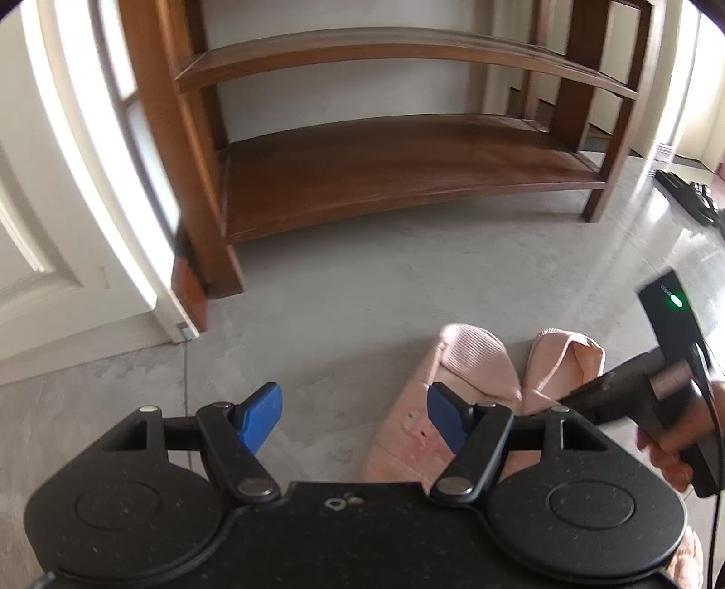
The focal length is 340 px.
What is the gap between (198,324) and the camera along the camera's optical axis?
388 millimetres

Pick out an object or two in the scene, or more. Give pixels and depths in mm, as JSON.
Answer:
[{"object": "wooden shoe rack", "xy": [399, 172], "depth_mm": 437}, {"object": "floor", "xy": [345, 299], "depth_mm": 428}]

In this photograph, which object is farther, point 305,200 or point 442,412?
point 305,200

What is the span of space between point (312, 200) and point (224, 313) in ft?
0.59

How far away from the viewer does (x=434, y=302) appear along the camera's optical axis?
0.42 meters

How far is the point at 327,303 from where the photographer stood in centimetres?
42.5

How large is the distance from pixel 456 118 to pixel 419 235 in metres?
0.29

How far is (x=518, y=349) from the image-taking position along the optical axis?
379 millimetres

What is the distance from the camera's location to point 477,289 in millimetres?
436

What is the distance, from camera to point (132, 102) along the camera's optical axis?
0.25 metres

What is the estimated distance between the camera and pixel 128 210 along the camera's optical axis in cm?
25.1

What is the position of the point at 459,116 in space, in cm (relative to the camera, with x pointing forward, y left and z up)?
(59.1, -20.3, 39.1)

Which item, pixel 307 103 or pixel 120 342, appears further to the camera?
pixel 307 103

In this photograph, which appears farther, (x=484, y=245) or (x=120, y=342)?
(x=484, y=245)

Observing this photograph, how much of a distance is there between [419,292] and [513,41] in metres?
0.56

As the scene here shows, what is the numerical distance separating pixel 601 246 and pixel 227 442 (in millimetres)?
649

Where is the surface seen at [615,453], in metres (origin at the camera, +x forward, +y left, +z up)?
(0.061, -0.063, -0.035)

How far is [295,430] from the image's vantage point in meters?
0.33
